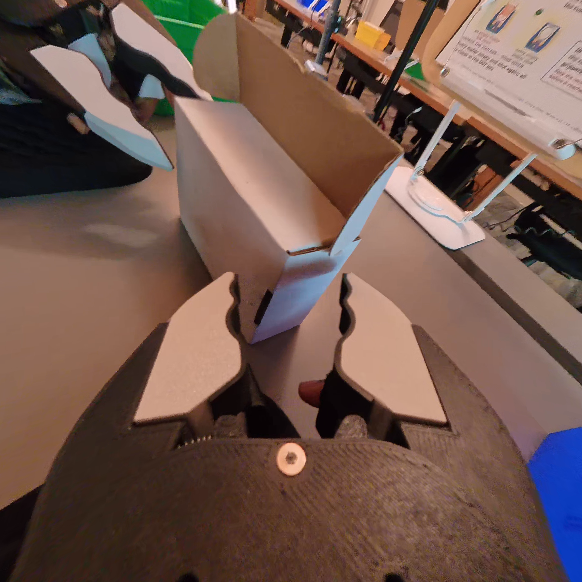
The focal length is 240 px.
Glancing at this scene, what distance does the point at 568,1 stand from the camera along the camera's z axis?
285 millimetres

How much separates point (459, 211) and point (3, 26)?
2.032 feet

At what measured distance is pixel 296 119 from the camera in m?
0.141

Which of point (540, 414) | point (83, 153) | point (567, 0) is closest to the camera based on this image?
point (83, 153)

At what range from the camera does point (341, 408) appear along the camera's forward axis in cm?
7.6

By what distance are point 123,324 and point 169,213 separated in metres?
0.126

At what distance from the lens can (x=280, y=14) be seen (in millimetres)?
2228

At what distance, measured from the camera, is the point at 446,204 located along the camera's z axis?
1.600 ft

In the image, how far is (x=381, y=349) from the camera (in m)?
0.081

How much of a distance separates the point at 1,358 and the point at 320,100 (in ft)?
0.737

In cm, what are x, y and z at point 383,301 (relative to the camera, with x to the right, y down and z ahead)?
(3.9, 0.4, 10.4)

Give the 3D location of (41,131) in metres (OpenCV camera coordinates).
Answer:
(-0.229, -0.146, 0.224)

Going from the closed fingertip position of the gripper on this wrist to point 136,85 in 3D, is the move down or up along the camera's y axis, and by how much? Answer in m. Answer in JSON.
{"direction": "up", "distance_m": 0.165}

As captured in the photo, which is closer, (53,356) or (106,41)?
(53,356)

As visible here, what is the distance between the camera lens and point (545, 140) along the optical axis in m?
0.297

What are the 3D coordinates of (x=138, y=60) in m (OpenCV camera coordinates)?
(-0.116, -0.175, 0.185)

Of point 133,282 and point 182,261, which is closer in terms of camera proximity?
point 133,282

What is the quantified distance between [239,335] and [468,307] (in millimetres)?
304

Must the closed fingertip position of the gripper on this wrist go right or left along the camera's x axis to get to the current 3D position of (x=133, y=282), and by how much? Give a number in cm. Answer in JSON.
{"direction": "left", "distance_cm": 12.4}

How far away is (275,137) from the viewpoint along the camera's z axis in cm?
16.6

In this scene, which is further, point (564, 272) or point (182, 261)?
point (564, 272)

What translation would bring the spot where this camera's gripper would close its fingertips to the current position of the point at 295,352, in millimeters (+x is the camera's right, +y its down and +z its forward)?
(4, 60, 58)

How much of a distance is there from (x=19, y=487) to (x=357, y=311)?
0.178 meters

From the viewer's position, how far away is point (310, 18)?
190.0 cm

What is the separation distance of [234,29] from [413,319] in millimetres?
288

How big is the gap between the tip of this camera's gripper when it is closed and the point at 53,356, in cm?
15.2

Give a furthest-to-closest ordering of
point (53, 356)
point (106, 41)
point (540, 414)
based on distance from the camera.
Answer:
point (540, 414) → point (106, 41) → point (53, 356)
